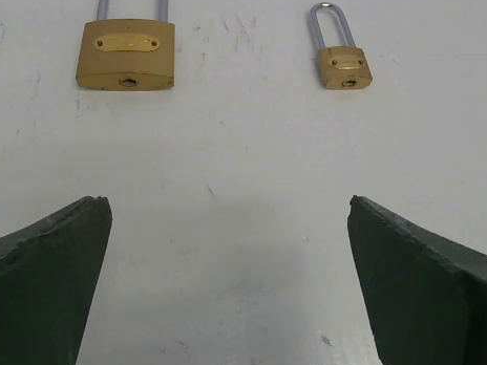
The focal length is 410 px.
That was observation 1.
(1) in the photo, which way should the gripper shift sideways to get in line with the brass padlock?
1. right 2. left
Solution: 2
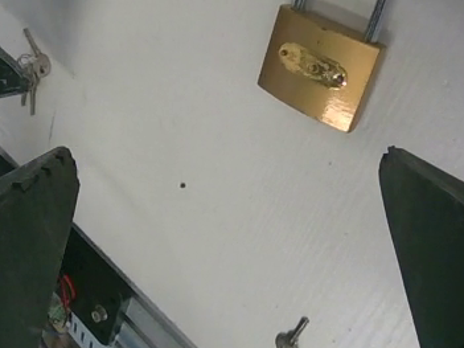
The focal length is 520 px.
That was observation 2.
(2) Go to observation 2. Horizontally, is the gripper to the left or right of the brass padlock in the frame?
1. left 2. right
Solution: 1
